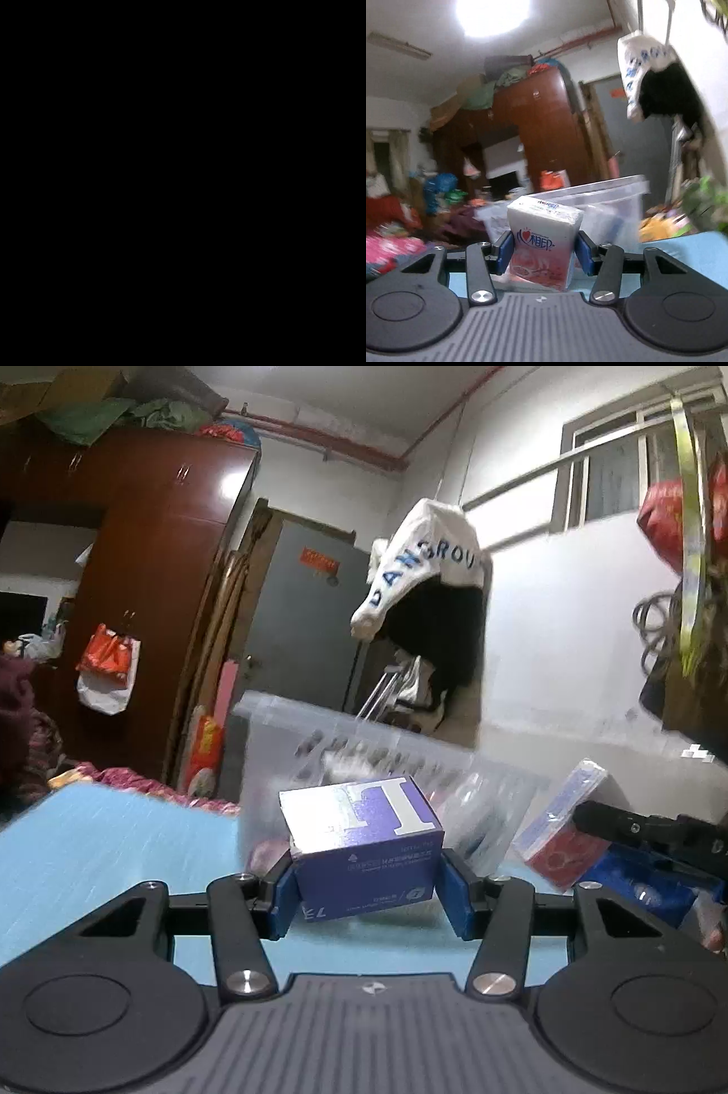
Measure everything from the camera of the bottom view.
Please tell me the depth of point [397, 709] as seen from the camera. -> Estimated at 177 cm.
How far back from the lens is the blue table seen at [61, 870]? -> Looks like 19 cm.
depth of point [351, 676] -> The camera is 286 cm from point [351, 676].
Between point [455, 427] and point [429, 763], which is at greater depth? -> I think point [455, 427].
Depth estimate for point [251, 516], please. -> Approximately 266 cm.
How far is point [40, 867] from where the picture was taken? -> Somewhere near 19 cm.
